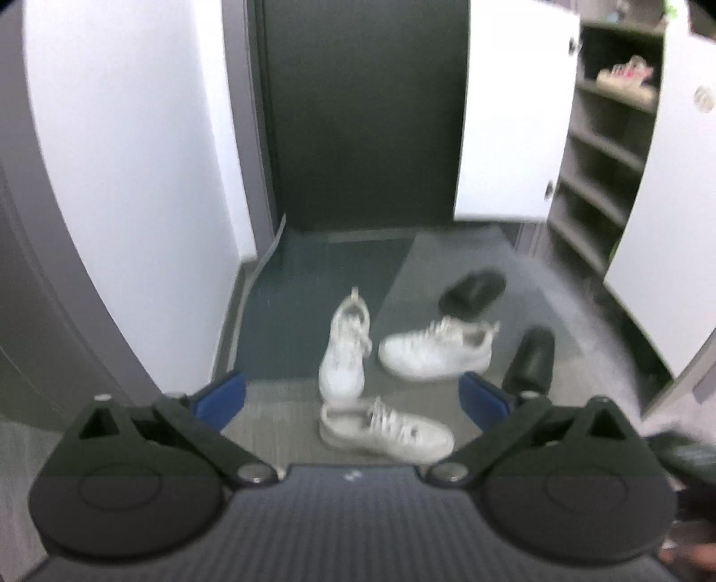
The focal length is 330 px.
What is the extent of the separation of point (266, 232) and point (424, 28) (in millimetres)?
856

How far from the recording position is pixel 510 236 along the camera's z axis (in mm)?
1198

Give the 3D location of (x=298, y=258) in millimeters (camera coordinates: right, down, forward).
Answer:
(-200, -137, 1151)

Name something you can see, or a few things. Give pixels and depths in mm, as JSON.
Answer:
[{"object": "white wall", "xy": [134, 157], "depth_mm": 415}, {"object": "dark door", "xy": [363, 112], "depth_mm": 976}, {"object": "open shoe cabinet", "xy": [600, 179], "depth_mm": 912}]

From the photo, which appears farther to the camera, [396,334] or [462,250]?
[462,250]

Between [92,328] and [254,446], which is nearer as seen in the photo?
[92,328]

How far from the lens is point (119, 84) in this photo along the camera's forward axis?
1.072 feet

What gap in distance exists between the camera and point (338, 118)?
0.985 metres

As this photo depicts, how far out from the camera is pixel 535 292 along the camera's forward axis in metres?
1.010

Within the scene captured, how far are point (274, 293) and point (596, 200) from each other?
1053mm

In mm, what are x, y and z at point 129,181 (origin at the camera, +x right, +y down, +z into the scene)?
(-352, -182, 407)

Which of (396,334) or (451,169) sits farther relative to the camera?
(451,169)

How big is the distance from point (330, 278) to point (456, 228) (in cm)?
57.3

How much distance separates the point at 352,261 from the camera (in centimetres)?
114.8

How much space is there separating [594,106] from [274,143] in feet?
3.689

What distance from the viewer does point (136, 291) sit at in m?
0.434

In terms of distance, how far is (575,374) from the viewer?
2.468ft

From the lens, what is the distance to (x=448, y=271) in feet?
3.603
